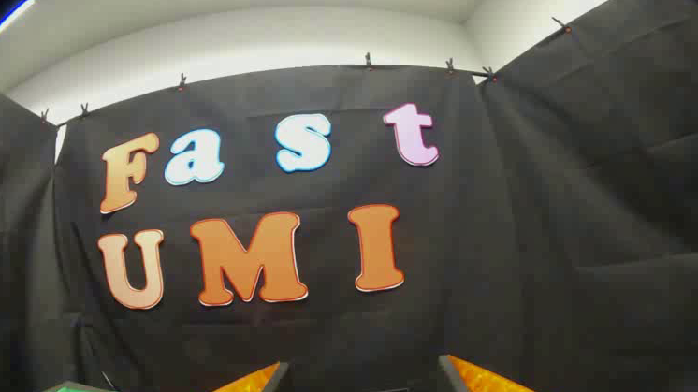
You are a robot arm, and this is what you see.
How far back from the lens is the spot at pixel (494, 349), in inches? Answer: 34.9 in
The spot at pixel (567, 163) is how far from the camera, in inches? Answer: 35.3 in
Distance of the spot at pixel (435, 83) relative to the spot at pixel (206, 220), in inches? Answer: 46.0 in
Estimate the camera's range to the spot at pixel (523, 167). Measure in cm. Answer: 108.0 cm
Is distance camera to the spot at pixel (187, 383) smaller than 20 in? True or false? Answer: false
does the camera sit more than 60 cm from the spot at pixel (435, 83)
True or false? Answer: true
